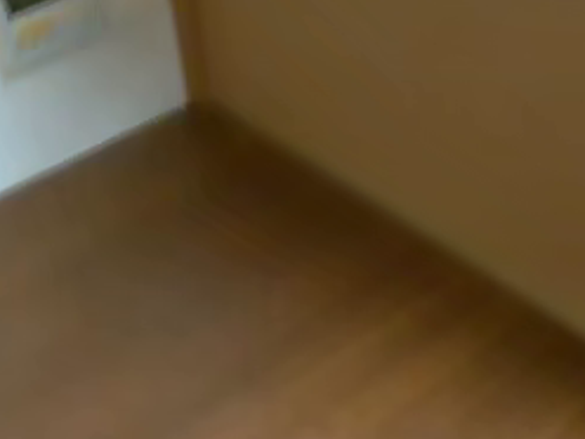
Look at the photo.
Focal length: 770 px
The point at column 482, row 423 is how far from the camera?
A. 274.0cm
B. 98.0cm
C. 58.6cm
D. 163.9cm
C. 58.6cm
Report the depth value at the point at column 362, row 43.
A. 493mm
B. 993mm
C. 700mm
C. 700mm
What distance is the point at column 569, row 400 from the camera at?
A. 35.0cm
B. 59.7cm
B. 59.7cm
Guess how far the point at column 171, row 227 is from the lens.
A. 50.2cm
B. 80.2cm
B. 80.2cm
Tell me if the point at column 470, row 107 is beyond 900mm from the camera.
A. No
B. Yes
A. No
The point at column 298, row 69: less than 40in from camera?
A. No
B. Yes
B. Yes
